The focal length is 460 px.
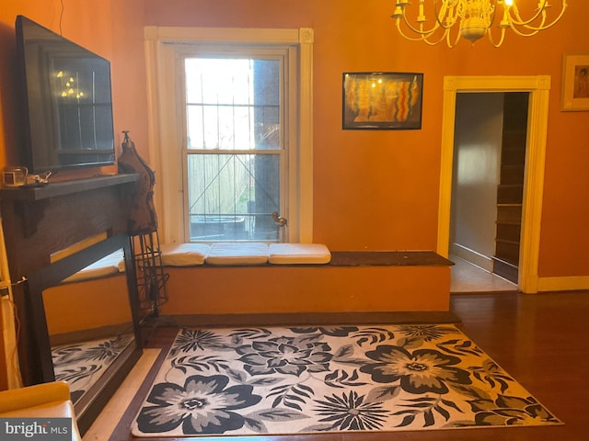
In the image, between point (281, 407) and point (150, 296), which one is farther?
point (150, 296)

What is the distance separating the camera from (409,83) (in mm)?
3988

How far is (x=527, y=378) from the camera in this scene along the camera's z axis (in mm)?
2752

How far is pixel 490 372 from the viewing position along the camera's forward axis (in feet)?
9.21

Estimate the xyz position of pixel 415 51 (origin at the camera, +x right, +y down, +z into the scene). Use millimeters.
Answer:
(1042, -1454, 3979)

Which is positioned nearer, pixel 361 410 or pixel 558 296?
pixel 361 410

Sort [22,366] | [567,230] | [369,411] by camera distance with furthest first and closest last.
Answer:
1. [567,230]
2. [369,411]
3. [22,366]

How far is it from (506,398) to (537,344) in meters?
0.89

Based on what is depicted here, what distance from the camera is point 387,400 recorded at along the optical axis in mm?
2514

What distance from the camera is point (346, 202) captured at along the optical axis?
13.5 feet

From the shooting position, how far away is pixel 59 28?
2.54 metres

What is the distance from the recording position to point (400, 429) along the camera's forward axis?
7.38 feet

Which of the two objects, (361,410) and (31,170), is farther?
(361,410)

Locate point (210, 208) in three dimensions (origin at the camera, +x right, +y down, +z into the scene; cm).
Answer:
(-76, -11, 416)

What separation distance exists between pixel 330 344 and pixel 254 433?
1.11m

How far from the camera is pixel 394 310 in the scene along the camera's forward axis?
148 inches

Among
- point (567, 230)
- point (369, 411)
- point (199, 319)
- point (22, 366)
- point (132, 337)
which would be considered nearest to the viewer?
point (22, 366)

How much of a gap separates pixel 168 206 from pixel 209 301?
0.96 m

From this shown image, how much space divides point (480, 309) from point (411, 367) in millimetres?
1428

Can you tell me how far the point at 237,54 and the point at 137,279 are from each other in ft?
6.78

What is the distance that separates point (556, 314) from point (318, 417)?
2496 mm

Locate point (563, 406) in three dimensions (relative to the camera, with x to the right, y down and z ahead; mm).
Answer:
(1430, 990, 2455)

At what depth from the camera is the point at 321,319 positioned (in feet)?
11.9
